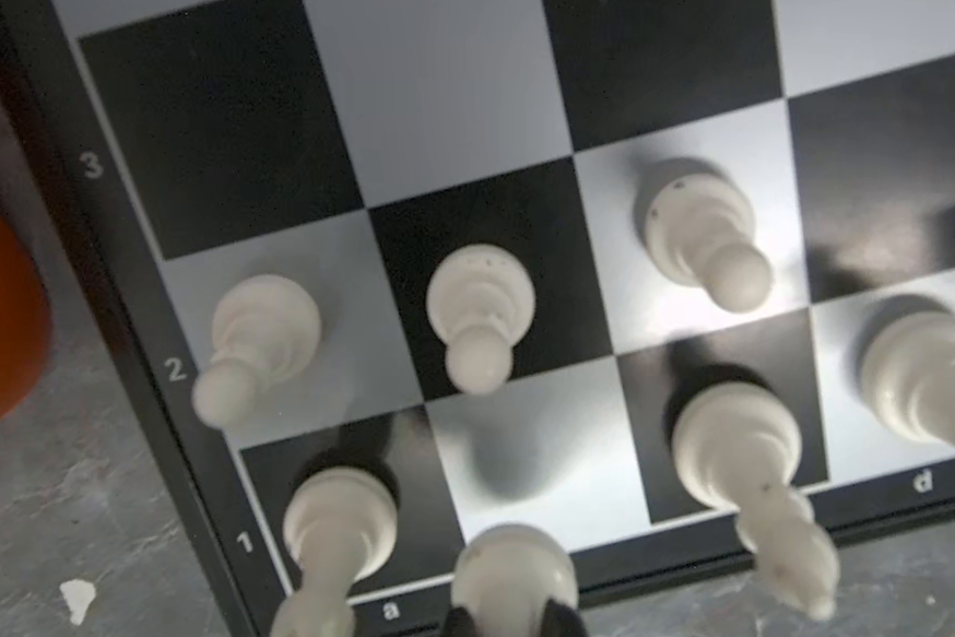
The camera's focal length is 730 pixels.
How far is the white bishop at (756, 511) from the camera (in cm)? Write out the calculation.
True span ~ 3.2 cm
Edge pixels: (716, 383), (786, 606)
Apparent span = sqrt((786 - 716)**2 + (606 - 383)**2) = 234 px
Distance = focal length * true span / apparent span = 730 * 3.2 / 234 = 10.0 cm
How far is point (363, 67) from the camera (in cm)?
10.3
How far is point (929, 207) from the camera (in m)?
0.112
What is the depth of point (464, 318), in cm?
9.7
